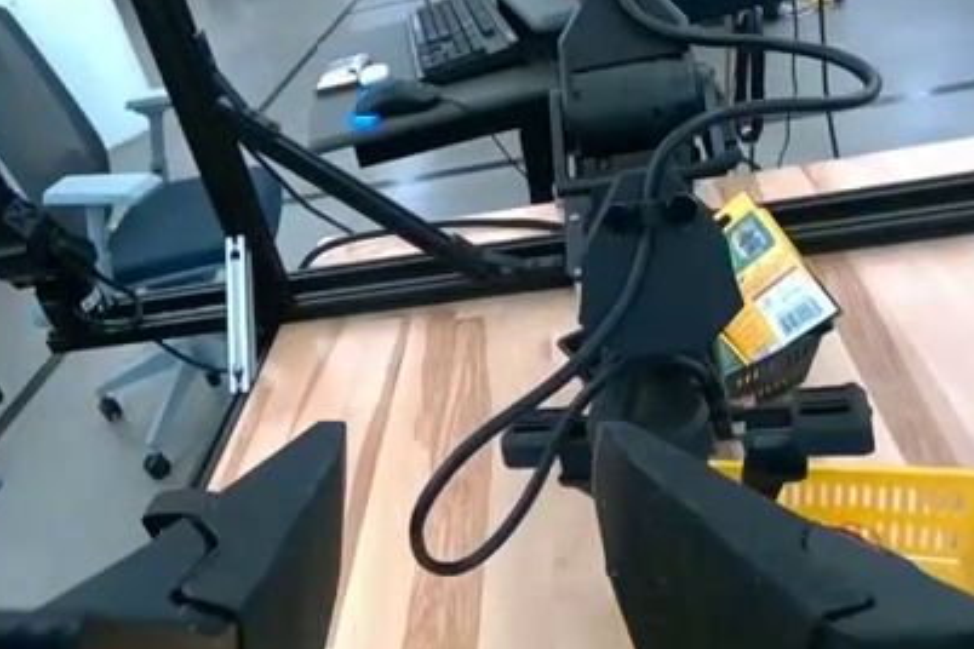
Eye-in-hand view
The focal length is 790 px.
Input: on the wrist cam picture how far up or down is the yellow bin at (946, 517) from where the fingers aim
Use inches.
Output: 7 down
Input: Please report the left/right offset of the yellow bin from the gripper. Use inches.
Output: 11 to the right
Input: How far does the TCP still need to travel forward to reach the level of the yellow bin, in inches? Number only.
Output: 10
